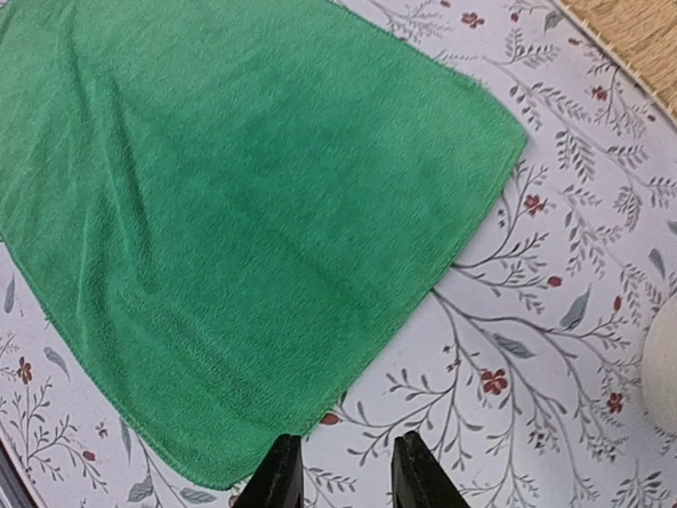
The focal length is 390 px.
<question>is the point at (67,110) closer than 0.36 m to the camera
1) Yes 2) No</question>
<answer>1) Yes</answer>
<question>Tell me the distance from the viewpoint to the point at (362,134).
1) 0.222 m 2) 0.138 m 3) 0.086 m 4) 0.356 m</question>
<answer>1) 0.222 m</answer>
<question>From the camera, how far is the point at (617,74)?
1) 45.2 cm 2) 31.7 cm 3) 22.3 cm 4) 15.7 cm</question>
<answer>3) 22.3 cm</answer>
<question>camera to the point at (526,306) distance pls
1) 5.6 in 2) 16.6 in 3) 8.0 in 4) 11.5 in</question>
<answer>3) 8.0 in</answer>
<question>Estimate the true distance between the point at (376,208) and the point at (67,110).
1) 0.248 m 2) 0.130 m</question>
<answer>1) 0.248 m</answer>
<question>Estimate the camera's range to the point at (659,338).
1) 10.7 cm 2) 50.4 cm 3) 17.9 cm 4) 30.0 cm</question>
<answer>3) 17.9 cm</answer>
